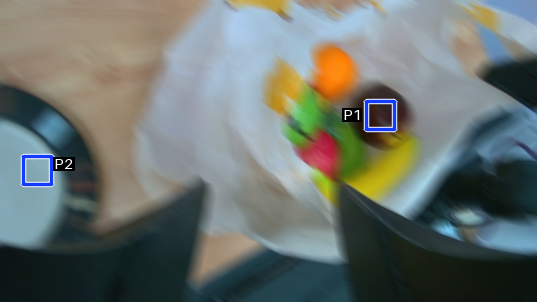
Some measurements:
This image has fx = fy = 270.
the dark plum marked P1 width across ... 7.8 cm
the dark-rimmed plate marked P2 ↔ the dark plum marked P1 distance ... 38.8 cm
